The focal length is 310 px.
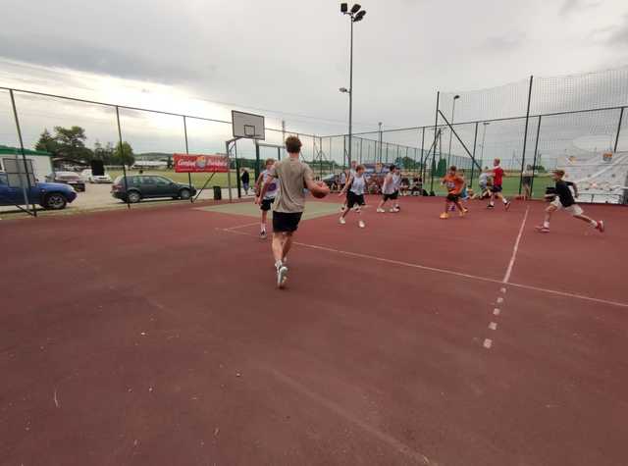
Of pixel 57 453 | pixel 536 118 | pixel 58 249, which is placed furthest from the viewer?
pixel 536 118

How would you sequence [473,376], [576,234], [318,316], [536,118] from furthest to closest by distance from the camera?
[536,118] → [576,234] → [318,316] → [473,376]

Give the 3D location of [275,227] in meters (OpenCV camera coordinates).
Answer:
(-0.55, -0.08, 4.38)

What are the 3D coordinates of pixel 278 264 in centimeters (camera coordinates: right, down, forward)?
(-50, 44, 427)

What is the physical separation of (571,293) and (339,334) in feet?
10.9

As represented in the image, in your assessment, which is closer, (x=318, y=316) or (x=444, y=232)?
(x=318, y=316)

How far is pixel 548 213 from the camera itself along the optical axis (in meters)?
7.71

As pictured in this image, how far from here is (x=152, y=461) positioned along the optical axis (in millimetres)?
1743

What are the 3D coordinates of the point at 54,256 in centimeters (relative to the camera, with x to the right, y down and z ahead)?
(-497, 45, 586)

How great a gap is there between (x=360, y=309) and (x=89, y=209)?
44.6ft

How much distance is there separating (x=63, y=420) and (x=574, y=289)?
5684 millimetres

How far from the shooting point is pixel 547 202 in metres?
14.7

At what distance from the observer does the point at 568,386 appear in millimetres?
2338

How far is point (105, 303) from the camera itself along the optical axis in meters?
3.79

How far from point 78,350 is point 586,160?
751 inches

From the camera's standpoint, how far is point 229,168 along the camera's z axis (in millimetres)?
16312

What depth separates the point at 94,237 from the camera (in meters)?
7.47

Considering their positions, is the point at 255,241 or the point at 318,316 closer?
the point at 318,316

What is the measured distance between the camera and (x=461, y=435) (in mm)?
1915

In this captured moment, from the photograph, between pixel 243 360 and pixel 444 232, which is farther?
pixel 444 232

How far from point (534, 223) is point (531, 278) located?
609cm

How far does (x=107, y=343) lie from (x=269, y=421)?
1.89 metres

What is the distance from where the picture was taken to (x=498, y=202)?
48.8 feet
